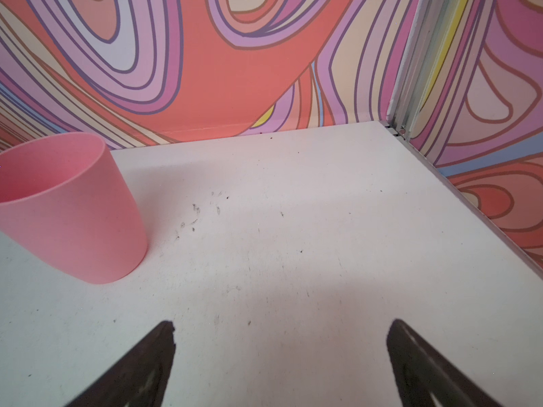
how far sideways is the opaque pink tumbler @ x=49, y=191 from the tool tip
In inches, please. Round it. That's 5 inches left.
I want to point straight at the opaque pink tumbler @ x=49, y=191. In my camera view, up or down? Up from the camera's view.
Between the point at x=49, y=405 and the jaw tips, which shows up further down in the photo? In the photo, the point at x=49, y=405 appears further down.
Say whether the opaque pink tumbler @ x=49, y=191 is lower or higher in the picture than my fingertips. In the picture, the opaque pink tumbler @ x=49, y=191 appears higher than the fingertips.
